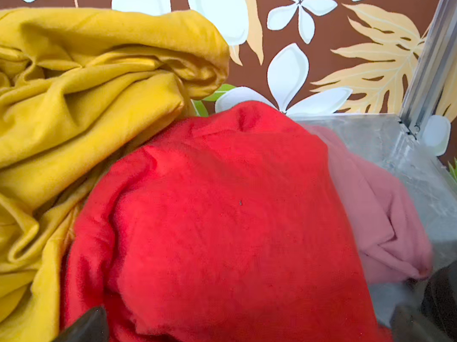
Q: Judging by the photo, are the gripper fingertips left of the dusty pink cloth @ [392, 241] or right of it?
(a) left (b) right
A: a
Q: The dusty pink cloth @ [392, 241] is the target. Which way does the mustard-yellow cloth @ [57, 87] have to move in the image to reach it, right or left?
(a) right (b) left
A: a
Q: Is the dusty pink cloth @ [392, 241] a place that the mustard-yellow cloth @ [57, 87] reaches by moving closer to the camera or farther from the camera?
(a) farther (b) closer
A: a
